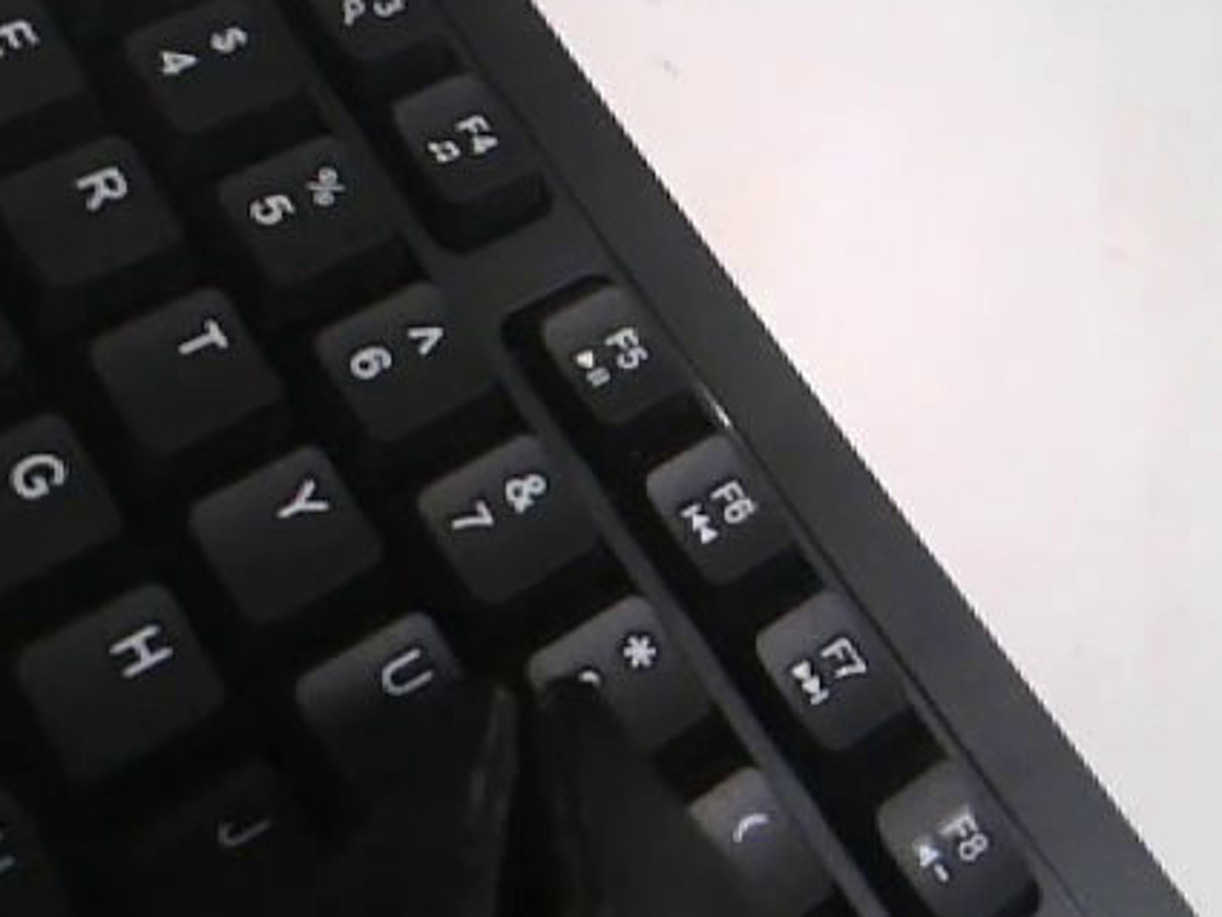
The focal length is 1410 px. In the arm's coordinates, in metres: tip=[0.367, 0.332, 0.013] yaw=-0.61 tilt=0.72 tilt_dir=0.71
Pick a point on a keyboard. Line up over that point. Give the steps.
Keyboard: at (15, 349)
Spot straight below the gripper: (497, 864)
Gap right in the picture ≈ -0.046 m
Gap up in the picture ≈ 0.046 m
Picture right, in the arm's axes = (cos(yaw), sin(yaw)) = (cos(-0.61), sin(-0.61)) = (0.820, -0.573)
Picture up, in the arm's axes = (-sin(yaw), cos(yaw)) = (0.573, 0.820)
Move = gap right × picture right + gap up × picture up = -0.046 × (0.820, -0.573) + 0.046 × (0.573, 0.820) = (-0.011, 0.064) m
Goal = tip + move = (0.367, 0.332) + (-0.011, 0.064) = (0.356, 0.396) m
Length of the move = √((-0.011)² + 0.064²) = 0.065 m
Lined up before the move (within 0.02 m)? 0.065 ≥ 0.02, so no
